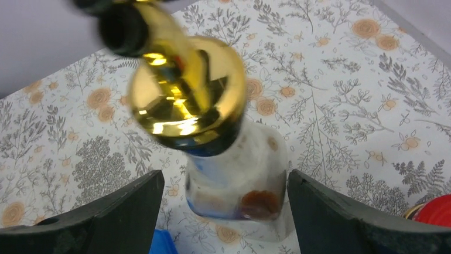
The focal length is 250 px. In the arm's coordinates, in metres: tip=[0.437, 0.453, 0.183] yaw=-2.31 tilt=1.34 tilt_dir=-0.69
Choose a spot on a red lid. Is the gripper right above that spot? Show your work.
Red lid: at (446, 212)
Where the gripper would land: (224, 174)
Gap right in the picture ≈ 0.130 m
Gap up in the picture ≈ -0.019 m
Picture right, in the arm's axes = (cos(yaw), sin(yaw)) = (cos(-2.31), sin(-2.31)) = (-0.674, -0.739)
Picture up, in the arm's axes = (-sin(yaw), cos(yaw)) = (0.739, -0.674)
Move = gap right · picture right + gap up · picture up = 0.130 · (-0.674, -0.739) + (-0.019) · (0.739, -0.674) = (-0.102, -0.083) m
Goal = tip + move = (0.437, 0.453) + (-0.102, -0.083) = (0.335, 0.370) m
Length of the move = √((-0.102)² + (-0.083)²) = 0.132 m
Lined up (within 0.02 m)? 0.132 ≥ 0.02, so no
